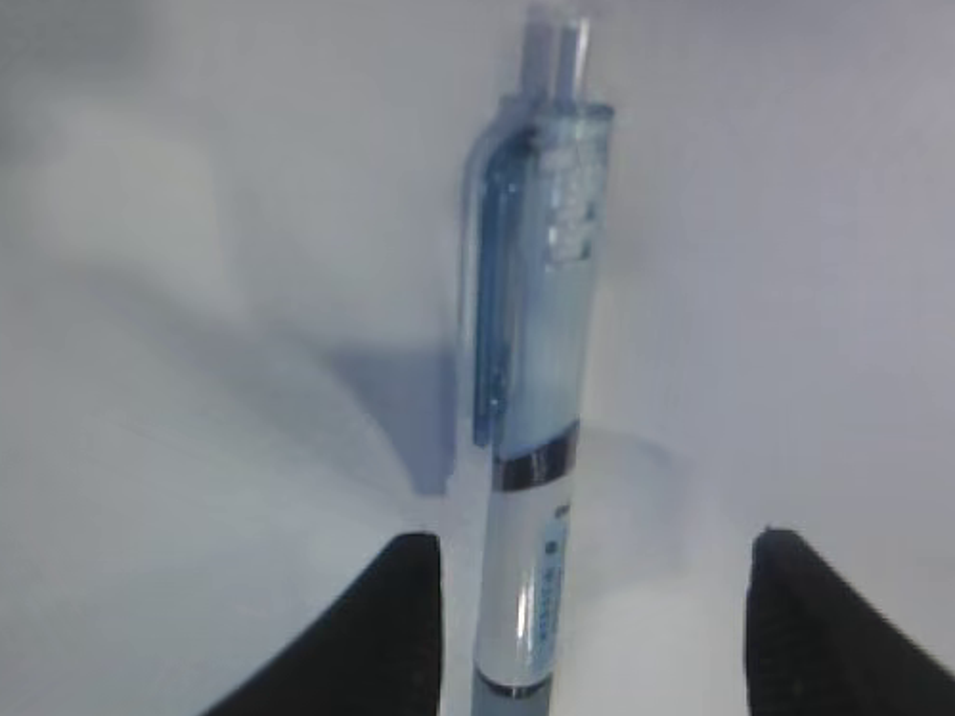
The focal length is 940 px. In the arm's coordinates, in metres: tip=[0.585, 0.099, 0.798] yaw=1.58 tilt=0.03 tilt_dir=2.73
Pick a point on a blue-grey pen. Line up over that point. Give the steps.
Blue-grey pen: at (540, 161)
Going straight down, the gripper lands at: (592, 528)
Offset right in the image ≈ -0.008 m
Offset up in the image ≈ 0.053 m
Image right, in the arm's axes = (cos(yaw), sin(yaw)) = (cos(1.58), sin(1.58)) = (-0.009, 1.000)
Image up, in the arm's axes = (-sin(yaw), cos(yaw)) = (-1.000, -0.009)
Move = offset right × image right + offset up × image up = -0.008 × (-0.009, 1.000) + 0.053 × (-1.000, -0.009) = (-0.053, -0.008) m
Target = tip + move = (0.585, 0.099) + (-0.053, -0.008) = (0.532, 0.091) m
Distance to move = √((-0.053)² + (-0.008)²) = 0.054 m
Lined up already (within 0.02 m)? 0.054 ≥ 0.02, so no
